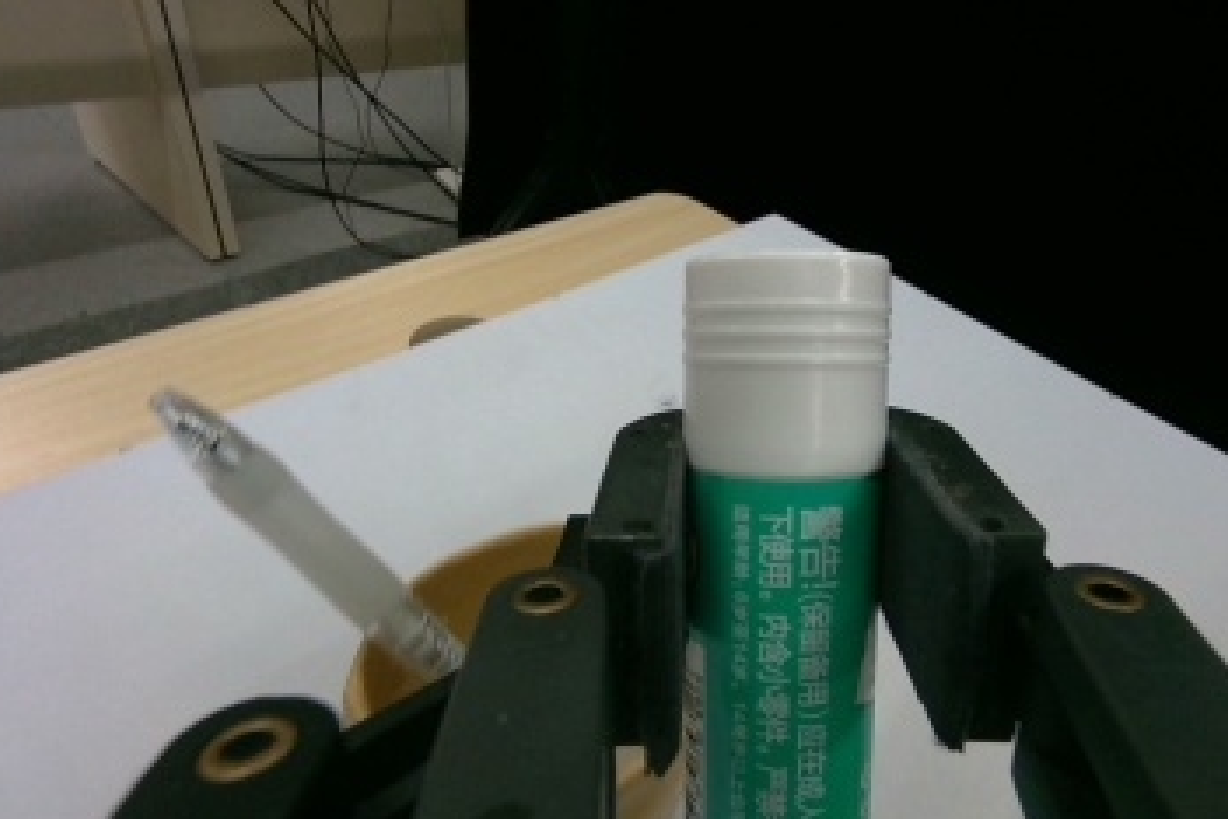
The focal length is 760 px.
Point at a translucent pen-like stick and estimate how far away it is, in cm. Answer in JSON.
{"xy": [257, 488], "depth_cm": 12.7}
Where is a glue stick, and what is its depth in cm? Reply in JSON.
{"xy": [785, 306], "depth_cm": 8.1}
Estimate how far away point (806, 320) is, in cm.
8.0
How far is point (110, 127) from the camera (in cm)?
160.8
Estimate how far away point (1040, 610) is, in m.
0.07
